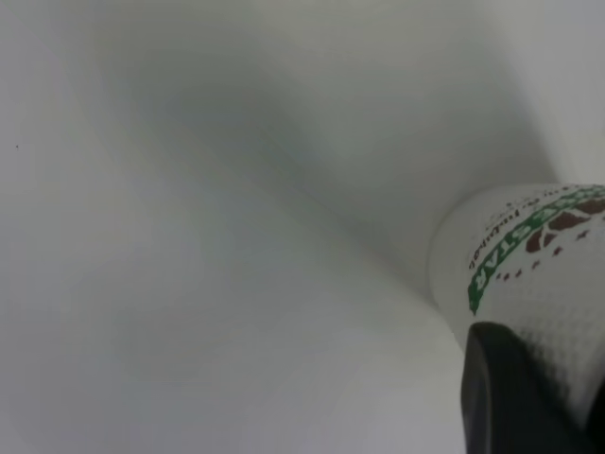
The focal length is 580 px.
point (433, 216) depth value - 0.222 meters.
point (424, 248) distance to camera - 0.223 meters.
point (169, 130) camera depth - 0.207 meters.
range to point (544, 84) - 0.217 meters.
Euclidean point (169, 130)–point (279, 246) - 0.058 meters.
